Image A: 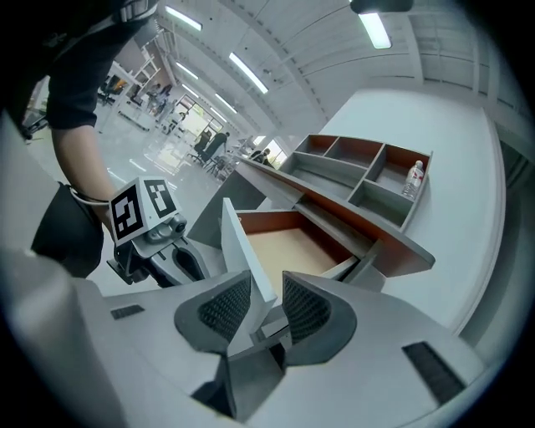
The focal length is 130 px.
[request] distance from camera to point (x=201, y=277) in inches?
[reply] Point (x=201, y=277) sits about 7 inches away.
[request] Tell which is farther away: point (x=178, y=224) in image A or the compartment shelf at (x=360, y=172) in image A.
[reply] The compartment shelf at (x=360, y=172) in image A, it's more distant.
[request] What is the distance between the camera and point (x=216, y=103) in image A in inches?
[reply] Its depth is about 158 inches.
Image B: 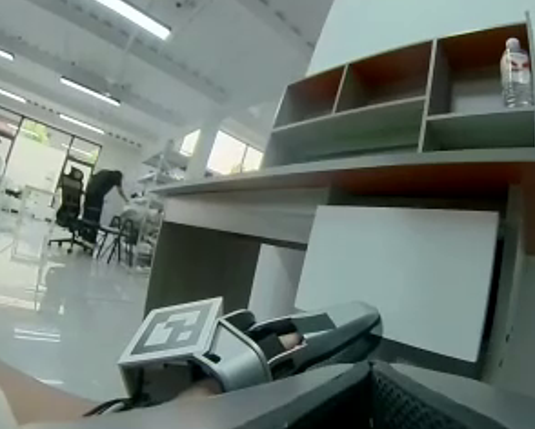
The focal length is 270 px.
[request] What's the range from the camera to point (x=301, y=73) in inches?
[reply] The camera is 127 inches from point (x=301, y=73).
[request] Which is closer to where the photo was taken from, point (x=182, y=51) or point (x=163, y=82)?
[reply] Point (x=182, y=51) is nearer the lens.
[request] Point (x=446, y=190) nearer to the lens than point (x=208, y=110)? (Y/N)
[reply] Y
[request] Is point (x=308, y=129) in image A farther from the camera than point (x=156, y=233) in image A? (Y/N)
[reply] Y
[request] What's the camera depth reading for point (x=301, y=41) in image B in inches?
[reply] It's roughly 108 inches from the lens.
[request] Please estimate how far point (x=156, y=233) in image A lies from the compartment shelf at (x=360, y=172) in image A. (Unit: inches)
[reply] Close to 31 inches.
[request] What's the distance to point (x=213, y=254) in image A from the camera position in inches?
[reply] Roughly 37 inches from the viewpoint.
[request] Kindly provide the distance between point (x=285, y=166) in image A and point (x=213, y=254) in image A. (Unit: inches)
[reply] It's about 36 inches.
